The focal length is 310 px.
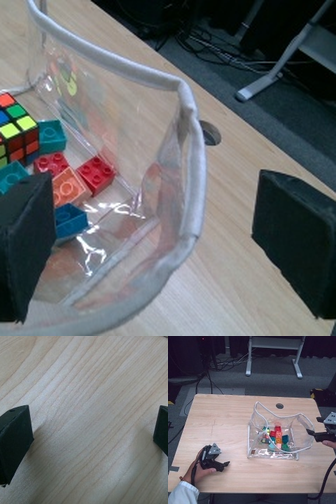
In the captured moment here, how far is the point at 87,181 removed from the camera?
1.025 ft

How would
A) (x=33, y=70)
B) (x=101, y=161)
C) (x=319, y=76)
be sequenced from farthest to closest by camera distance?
(x=319, y=76), (x=33, y=70), (x=101, y=161)

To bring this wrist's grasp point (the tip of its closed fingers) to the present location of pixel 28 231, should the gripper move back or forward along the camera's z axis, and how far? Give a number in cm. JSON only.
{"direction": "back", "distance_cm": 4.1}

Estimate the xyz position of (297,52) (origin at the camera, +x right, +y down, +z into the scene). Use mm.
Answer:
(795, -718, 2001)

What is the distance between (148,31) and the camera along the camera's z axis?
175.2 centimetres

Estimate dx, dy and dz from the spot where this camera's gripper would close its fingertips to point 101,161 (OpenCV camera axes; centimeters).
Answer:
(-6.7, -1.3, 21.7)

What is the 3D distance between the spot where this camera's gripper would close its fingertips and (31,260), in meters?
0.052

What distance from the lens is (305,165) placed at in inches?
63.30

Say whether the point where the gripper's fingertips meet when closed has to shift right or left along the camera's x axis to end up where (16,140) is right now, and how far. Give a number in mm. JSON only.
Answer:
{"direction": "left", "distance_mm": 136}

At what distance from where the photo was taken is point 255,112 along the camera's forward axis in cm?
173.9

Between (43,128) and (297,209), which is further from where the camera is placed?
(43,128)

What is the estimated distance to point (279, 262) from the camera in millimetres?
90

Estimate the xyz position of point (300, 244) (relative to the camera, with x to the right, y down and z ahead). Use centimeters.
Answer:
(3.3, 1.9, 8.1)

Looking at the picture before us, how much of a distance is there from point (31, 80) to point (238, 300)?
352 millimetres

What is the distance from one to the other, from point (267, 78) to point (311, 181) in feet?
5.241

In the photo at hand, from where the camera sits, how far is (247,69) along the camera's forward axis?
198.8 cm

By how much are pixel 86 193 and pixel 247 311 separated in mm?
200

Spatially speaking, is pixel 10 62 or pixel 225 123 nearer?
pixel 10 62

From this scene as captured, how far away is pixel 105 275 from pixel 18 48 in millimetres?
347

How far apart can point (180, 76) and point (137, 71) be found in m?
0.385

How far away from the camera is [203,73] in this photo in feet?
5.873

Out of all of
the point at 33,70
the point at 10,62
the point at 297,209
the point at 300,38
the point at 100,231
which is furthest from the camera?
the point at 300,38

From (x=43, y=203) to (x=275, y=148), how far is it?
1.499ft

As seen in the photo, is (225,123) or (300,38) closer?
(225,123)

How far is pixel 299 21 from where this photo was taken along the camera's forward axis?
6.239 feet

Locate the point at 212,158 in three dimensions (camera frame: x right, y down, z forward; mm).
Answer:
(59, -12, 430)

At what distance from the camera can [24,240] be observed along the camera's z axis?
0.069 meters
